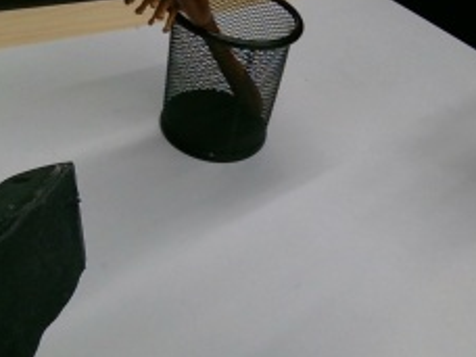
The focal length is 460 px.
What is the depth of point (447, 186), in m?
0.374
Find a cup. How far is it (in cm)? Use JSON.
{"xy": [228, 61], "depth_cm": 27.5}
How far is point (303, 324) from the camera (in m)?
0.254
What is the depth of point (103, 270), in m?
0.250
